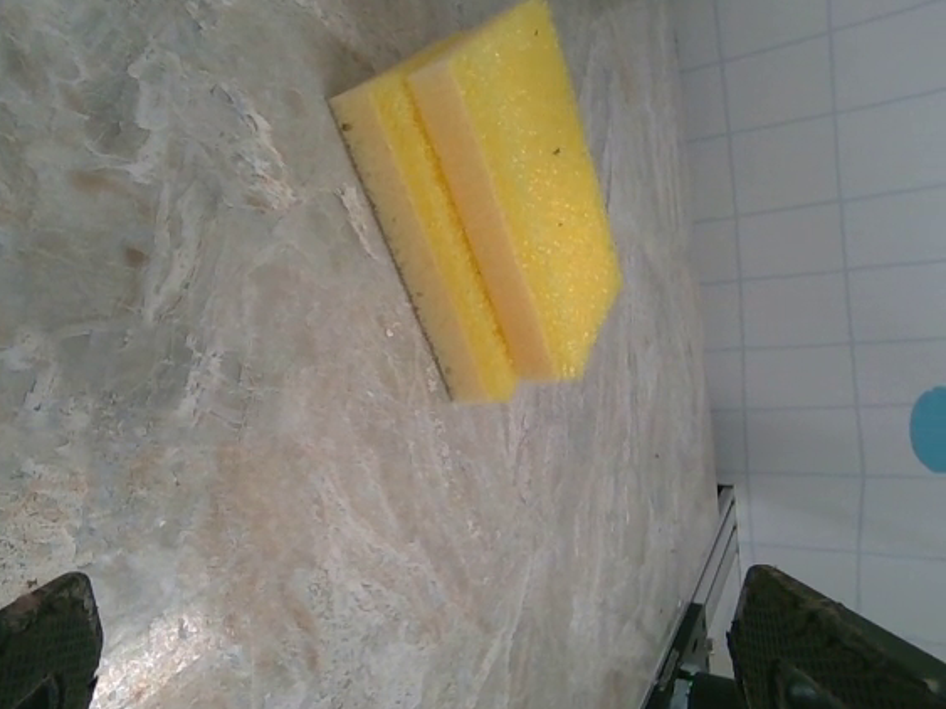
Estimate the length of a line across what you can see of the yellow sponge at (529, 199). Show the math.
Actual size ~ 11.5 cm
Edge pixels: (474, 31), (584, 363)
Size in pixels = sqrt((584 - 474)**2 + (363 - 31)**2) = 350 px
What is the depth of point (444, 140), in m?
0.193
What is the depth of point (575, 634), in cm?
33.7
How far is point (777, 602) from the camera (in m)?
0.084
